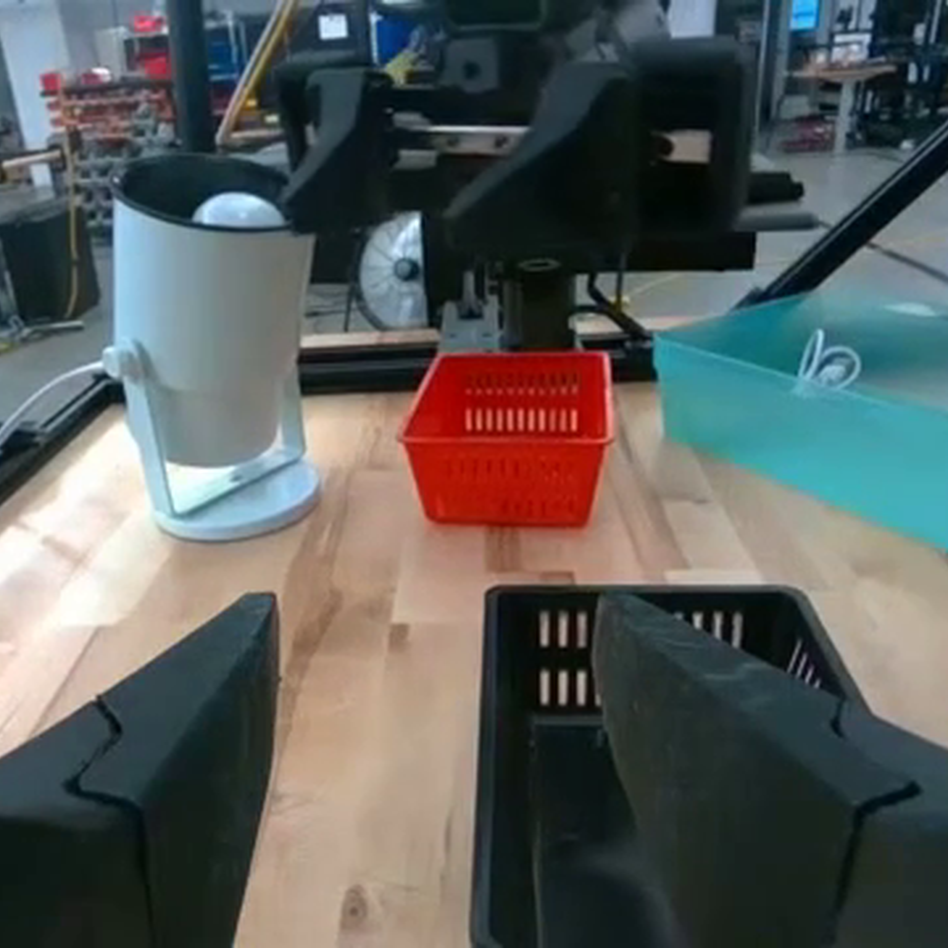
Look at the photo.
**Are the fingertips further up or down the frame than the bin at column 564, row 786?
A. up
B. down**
A

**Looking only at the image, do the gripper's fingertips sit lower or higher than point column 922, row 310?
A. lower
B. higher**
A

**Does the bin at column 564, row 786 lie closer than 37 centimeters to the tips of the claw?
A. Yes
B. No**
A

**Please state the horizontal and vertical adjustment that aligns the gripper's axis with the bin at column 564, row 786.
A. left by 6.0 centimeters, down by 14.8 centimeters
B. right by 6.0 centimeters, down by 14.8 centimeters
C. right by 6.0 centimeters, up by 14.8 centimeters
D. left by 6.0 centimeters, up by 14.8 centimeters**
B

